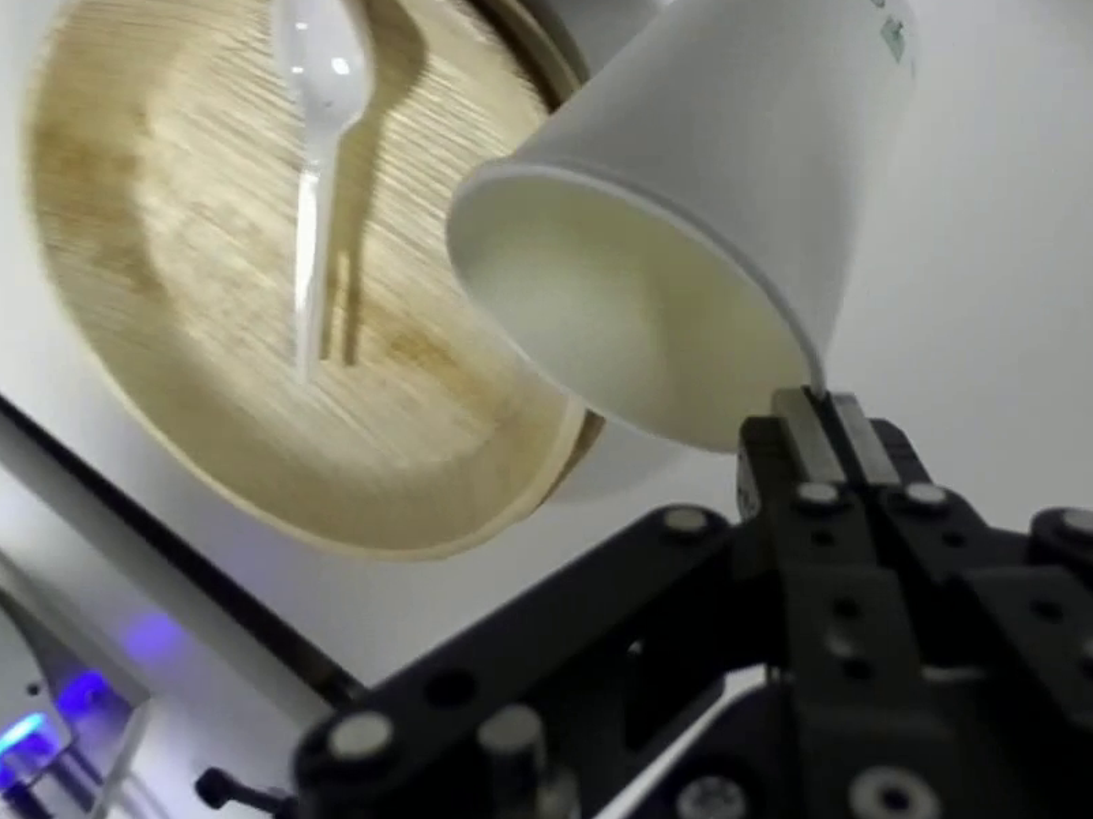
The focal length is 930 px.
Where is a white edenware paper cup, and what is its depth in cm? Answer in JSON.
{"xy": [777, 96], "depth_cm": 17.0}
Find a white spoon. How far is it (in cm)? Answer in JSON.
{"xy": [325, 56], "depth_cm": 32.0}
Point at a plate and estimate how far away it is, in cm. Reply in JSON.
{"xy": [183, 288], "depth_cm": 39.5}
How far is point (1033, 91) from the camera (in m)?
0.273
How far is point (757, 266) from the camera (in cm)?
14.9
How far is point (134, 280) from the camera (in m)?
0.393
